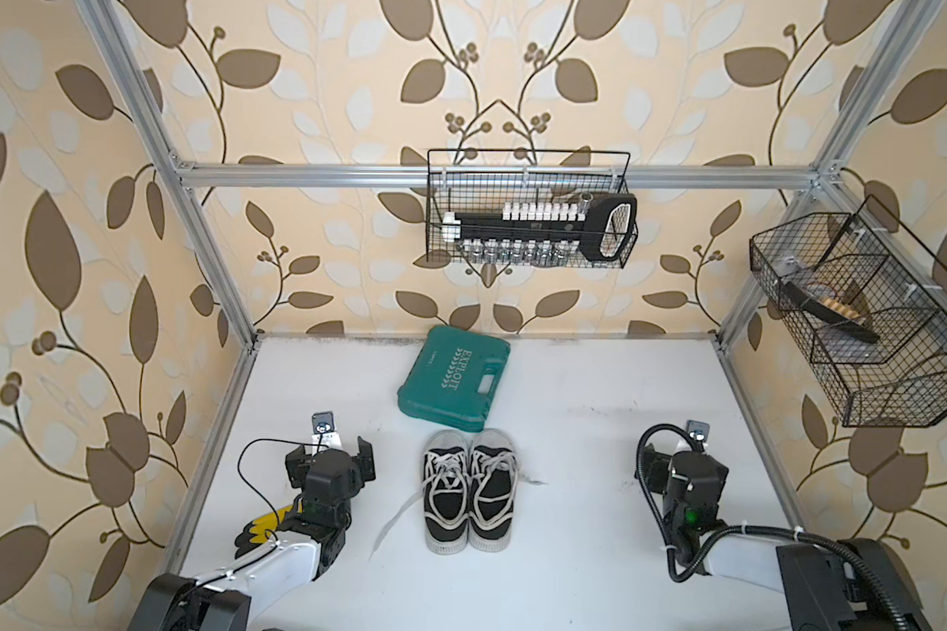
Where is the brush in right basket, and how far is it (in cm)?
(821, 301), 76.1 cm
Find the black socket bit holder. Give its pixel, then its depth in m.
(599, 228), 0.856 m
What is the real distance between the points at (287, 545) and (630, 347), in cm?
93.7
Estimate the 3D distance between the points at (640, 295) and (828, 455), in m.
0.491
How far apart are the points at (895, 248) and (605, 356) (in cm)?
54.8
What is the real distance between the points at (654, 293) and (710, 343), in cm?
21.0
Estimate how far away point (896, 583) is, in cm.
46.4
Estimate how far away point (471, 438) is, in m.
1.035
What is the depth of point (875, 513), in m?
0.834
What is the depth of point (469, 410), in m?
1.037
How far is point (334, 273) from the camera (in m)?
1.120
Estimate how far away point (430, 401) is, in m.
1.049
